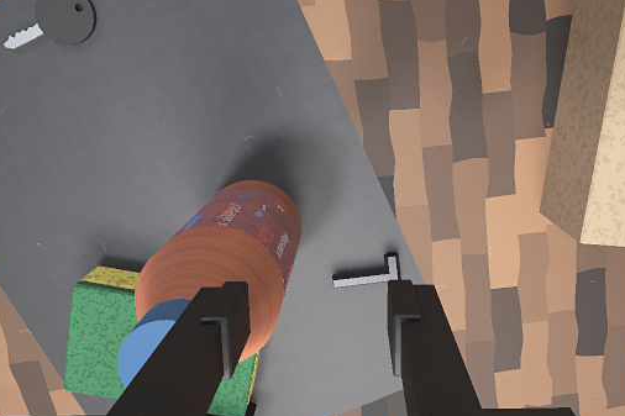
Along the gripper's pointing direction, would the key seen at (59, 17) lie beyond a 300 mm advance?
[A] No [B] Yes
Answer:
[A]
Which is closer to the hand's fingertips, the bottle or the hex key seen at (372, 274)?
[A] the hex key [B] the bottle
Answer:
[B]
How much left-right adjustment before the fingers are lined up with the key seen at (59, 17)?
[A] left 134 mm [B] right 134 mm
Answer:
[A]
Does pixel (85, 253) lie left or right of the jaws?
[A] right [B] left
Answer:
[B]
what is distance of pixel (85, 253) to the camera
[A] 138 mm [B] 267 mm [C] 1003 mm [D] 517 mm
Answer:
[B]
Up or down in the image to point at the key seen at (59, 17)?
[A] down [B] up
Answer:
[B]
